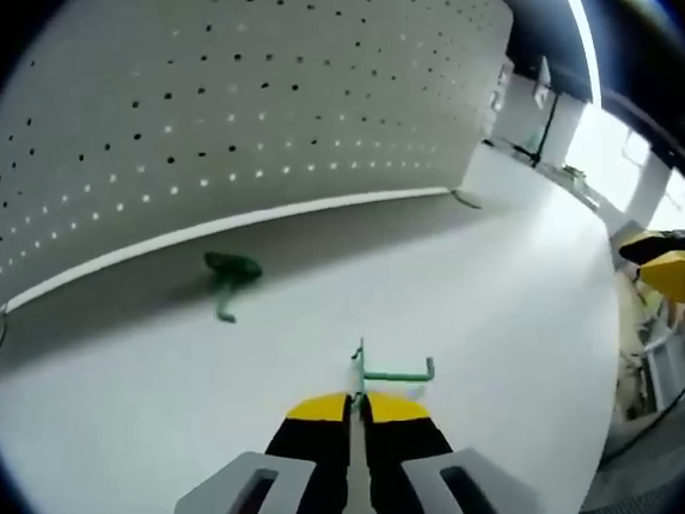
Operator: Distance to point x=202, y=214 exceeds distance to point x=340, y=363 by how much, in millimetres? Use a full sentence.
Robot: Relative to the camera, point x=202, y=214 is deeper than point x=340, y=363 by 61 mm.
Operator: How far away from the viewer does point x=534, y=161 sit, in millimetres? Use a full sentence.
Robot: Judging by eye, point x=534, y=161 is 1427 mm from the camera.
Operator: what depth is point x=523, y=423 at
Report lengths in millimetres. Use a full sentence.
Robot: The distance between the camera and point x=523, y=423 comes out to 109 mm.
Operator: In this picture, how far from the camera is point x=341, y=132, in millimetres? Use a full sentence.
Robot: The picture puts point x=341, y=132 at a depth of 226 mm.
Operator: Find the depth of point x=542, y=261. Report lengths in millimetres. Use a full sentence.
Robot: The distance from the camera to point x=542, y=261 is 281 mm.
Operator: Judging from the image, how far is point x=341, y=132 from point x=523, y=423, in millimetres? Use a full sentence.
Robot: The distance separating point x=341, y=132 and point x=523, y=423 is roughly 285 mm.
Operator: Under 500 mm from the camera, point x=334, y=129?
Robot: Yes.
